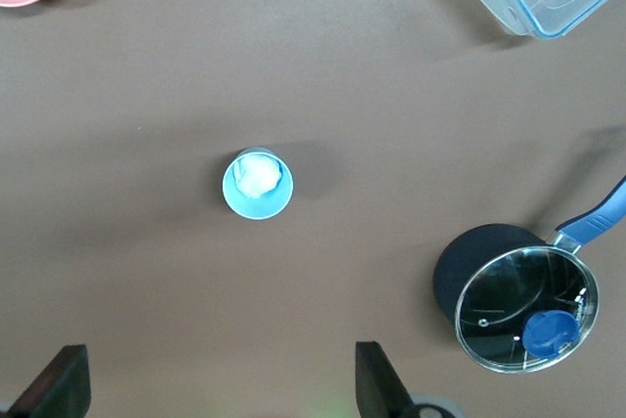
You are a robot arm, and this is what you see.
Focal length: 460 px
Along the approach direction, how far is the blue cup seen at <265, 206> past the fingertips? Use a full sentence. In the pointing direction, the distance still to close between the jaws and the blue cup seen at <265, 206> is 38.3 cm.
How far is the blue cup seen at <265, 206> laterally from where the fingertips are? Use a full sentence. Laterally, the blue cup seen at <265, 206> lies away from the gripper tips by 2.8 cm right.
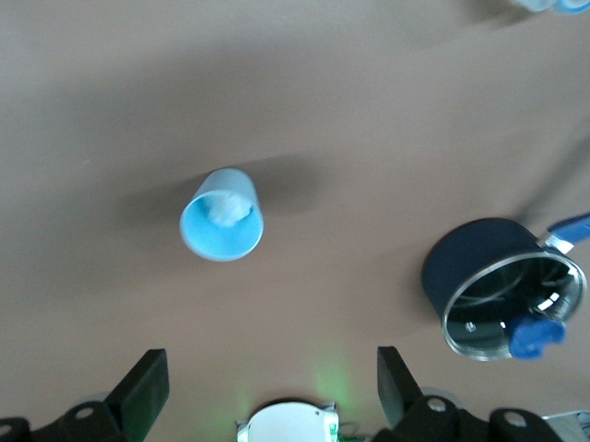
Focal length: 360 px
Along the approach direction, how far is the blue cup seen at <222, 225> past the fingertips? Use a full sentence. In the pointing direction, the distance still to close between the jaws and the blue cup seen at <222, 225> is 24.1 cm.
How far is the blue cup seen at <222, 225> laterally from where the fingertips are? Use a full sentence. Laterally, the blue cup seen at <222, 225> lies away from the gripper tips by 7.0 cm left.
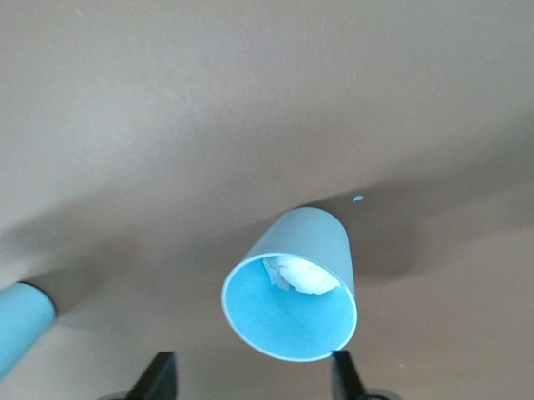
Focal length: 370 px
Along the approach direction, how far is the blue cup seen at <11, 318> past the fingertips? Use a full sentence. In the pointing direction, the distance still to close between the jaws and the blue cup seen at <11, 318> is 15.9 cm.
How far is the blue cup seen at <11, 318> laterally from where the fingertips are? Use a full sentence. Laterally, the blue cup seen at <11, 318> lies away from the gripper tips by 22.5 cm left.
